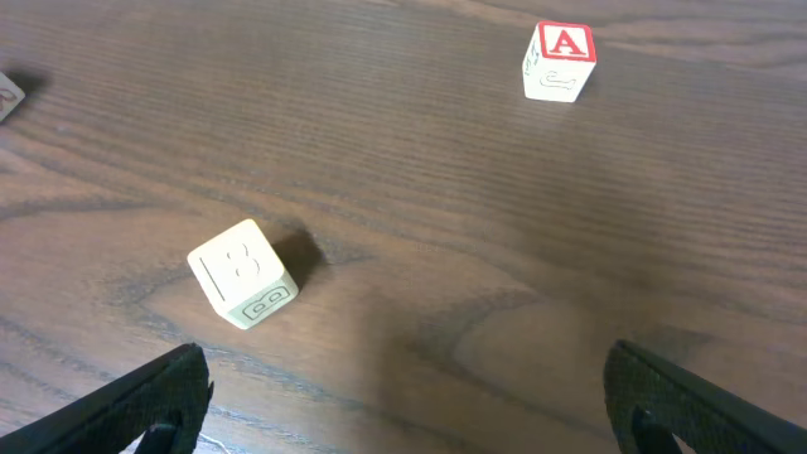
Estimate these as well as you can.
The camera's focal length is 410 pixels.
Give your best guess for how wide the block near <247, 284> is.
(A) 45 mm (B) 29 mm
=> (B)
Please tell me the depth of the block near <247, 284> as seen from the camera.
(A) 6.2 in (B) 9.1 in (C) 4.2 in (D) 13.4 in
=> (A)
